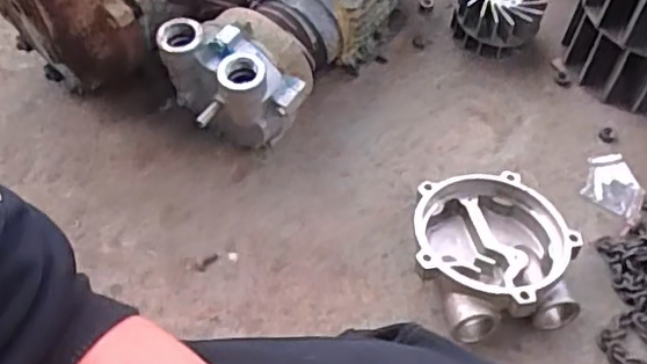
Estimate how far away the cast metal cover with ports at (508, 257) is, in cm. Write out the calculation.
Endpoints: (475, 174), (475, 344)
Real span ≈ 22.6 cm
Span in the image = 344 − 174 = 170 px
Focal length ≈ 690 px
Distance = focal length × real span / span in the image = 690 × 22.6 / 170 = 91.7 cm
